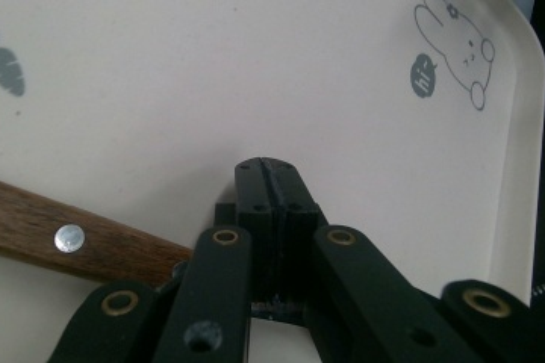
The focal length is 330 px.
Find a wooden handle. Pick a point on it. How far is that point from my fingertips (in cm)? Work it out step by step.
Where the fingertips would meet: at (257, 187), depth ≈ 11.2 cm
Wooden handle: at (21, 226), depth ≈ 7.9 cm
Ahead = object depth - fingertip depth = 7.9 - 11.2 = -3.3 cm
Right of the fingertips ≈ -6.0 cm
Down from the fingertips ≈ 0.9 cm
Total distance = √(ahead² + right² + down²) = √((-3.3)² + (-6.0)² + 0.9²) = 6.9 cm
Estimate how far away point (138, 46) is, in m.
0.108
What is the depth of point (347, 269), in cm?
6.1
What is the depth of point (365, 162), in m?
0.143
